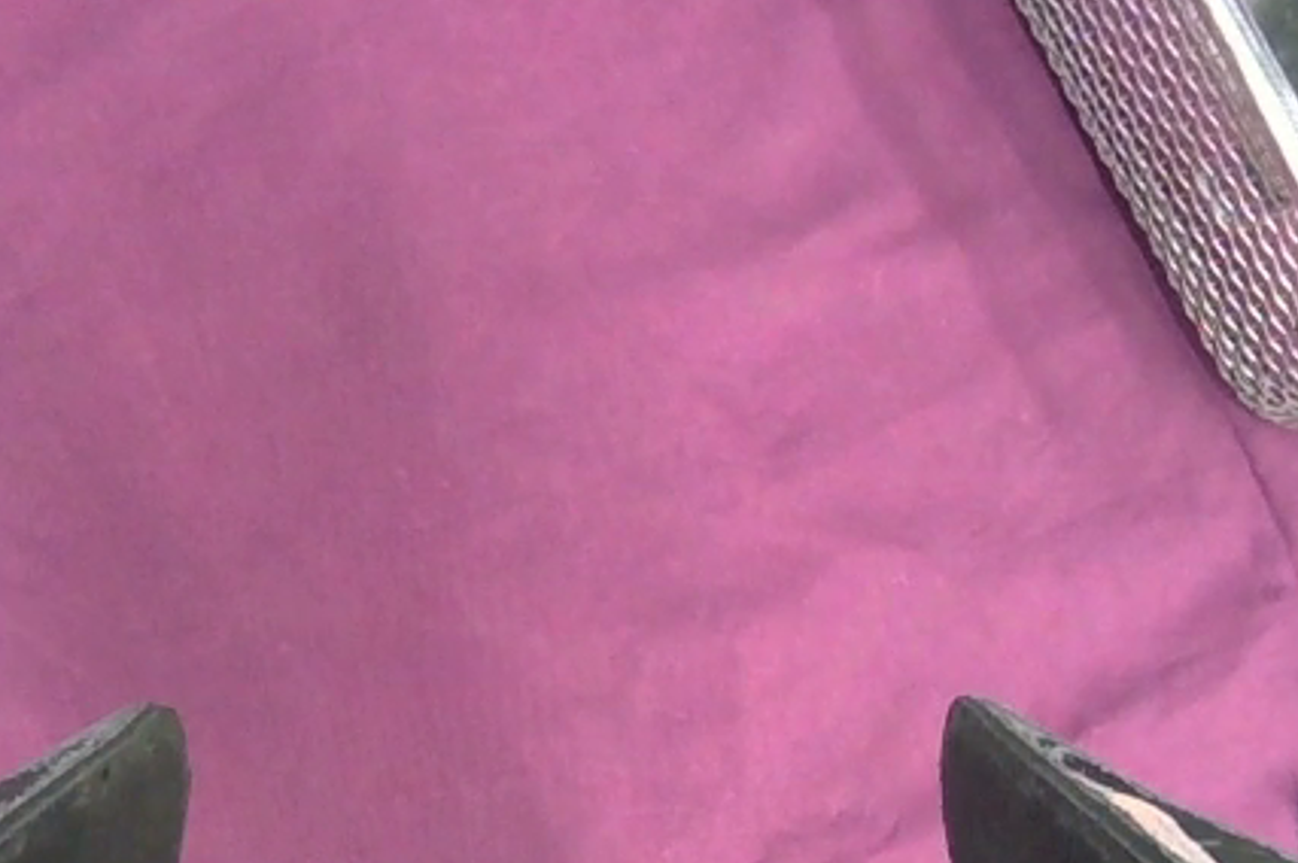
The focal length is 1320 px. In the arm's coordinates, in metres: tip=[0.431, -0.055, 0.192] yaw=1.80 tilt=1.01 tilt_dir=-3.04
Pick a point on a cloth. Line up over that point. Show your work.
Cloth: at (387, 311)
Where the gripper would land: (414, 727)
Gap right in the image ≈ -0.008 m
Gap up in the image ≈ 0.102 m
Image right, in the arm's axes = (cos(yaw), sin(yaw)) = (cos(1.80), sin(1.80)) = (-0.227, 0.974)
Image up, in the arm's axes = (-sin(yaw), cos(yaw)) = (-0.974, -0.227)
Move = gap right × image right + gap up × image up = -0.008 × (-0.227, 0.974) + 0.102 × (-0.974, -0.227) = (-0.098, -0.031) m
Target = tip + move = (0.431, -0.055) + (-0.098, -0.031) = (0.333, -0.086) m
Distance to move = √((-0.098)² + (-0.031)²) = 0.103 m
Lined up before moving (within 0.02 m)? 0.103 ≥ 0.02, so no
